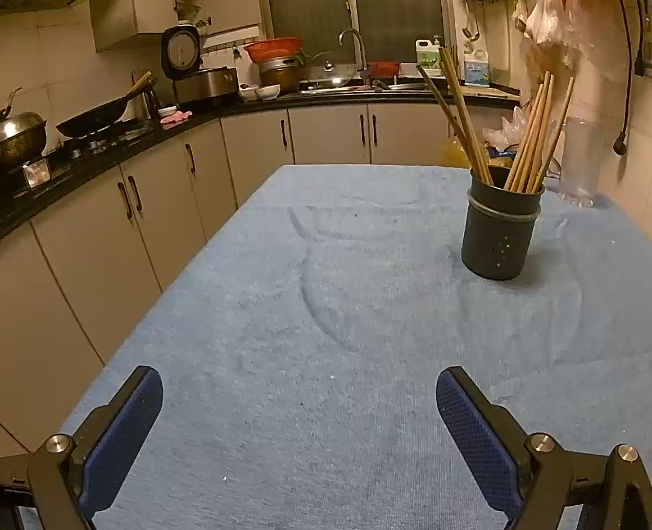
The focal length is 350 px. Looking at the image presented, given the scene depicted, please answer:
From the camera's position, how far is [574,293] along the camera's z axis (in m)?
0.307

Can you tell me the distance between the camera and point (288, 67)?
1683 millimetres

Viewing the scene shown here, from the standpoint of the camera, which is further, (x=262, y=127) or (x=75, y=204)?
(x=262, y=127)

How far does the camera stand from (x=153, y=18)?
122.1 cm

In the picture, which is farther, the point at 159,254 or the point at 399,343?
the point at 159,254

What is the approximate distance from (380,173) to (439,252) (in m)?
0.291

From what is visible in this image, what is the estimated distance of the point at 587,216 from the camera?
0.459 metres

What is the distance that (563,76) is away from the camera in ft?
2.653

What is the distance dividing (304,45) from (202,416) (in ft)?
7.174

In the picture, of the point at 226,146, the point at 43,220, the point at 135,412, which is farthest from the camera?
the point at 226,146

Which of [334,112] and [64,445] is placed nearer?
[64,445]

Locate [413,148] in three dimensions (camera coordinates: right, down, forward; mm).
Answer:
(407, -536, 1494)

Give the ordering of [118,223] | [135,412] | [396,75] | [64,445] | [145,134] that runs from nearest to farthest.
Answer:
[64,445]
[135,412]
[118,223]
[145,134]
[396,75]

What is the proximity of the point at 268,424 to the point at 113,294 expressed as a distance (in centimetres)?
97.0

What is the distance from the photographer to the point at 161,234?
1.191m

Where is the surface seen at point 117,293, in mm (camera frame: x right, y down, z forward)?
(-670, 89, 969)

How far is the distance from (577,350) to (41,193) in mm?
1062

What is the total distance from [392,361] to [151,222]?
112.8 centimetres

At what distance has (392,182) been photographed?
1.941 feet

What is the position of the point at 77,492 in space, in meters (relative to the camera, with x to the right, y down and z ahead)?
(-0.053, 0.050, 0.048)

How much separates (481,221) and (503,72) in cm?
157.3

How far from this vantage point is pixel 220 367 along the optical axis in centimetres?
26.0

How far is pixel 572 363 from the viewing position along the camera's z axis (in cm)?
23.1
